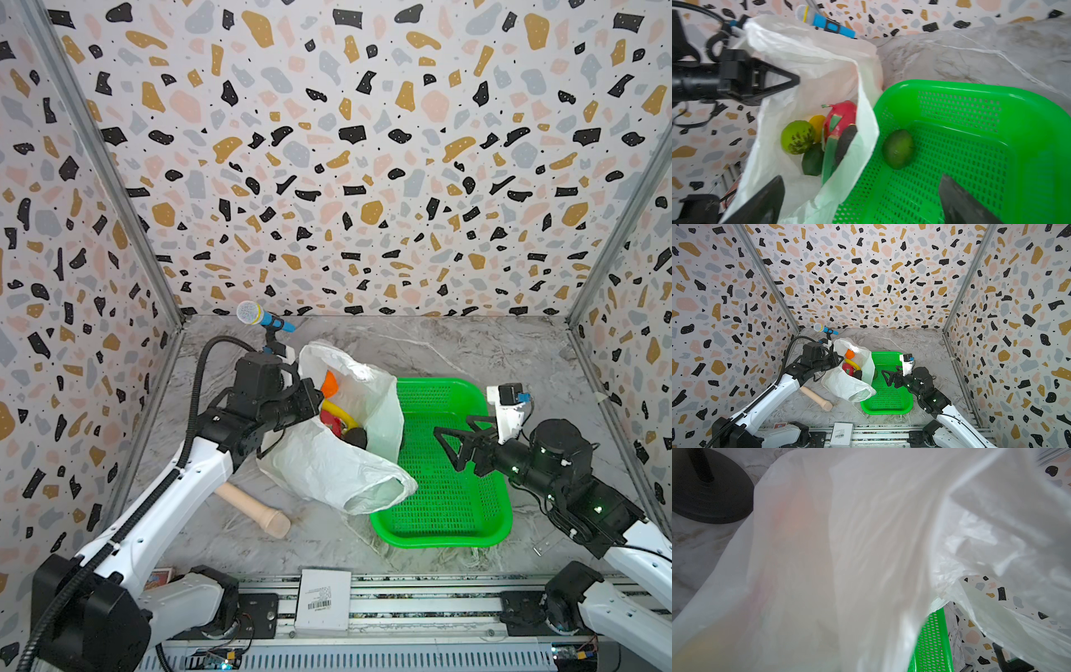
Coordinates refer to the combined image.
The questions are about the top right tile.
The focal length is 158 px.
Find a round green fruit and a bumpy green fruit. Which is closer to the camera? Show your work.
Round green fruit: pixel (898, 148), depth ≈ 29.4 cm
Bumpy green fruit: pixel (797, 136), depth ≈ 34.5 cm
Compare the depths: 29.4 < 34.5
Closer to the camera: round green fruit
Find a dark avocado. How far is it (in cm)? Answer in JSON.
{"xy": [846, 142], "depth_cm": 30.9}
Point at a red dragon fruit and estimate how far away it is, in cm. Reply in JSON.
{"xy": [842, 115], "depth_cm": 37.2}
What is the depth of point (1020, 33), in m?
0.390
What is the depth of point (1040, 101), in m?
0.201
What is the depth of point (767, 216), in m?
0.080
